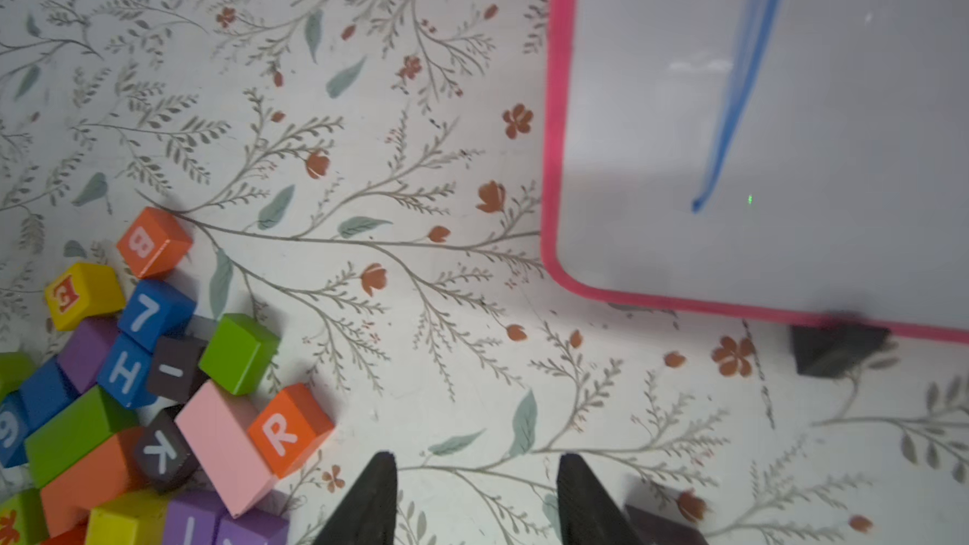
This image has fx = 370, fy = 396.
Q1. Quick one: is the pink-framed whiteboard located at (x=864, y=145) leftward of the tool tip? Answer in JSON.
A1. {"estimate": false}

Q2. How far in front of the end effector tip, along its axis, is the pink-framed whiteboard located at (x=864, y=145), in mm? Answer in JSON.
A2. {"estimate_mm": 32}

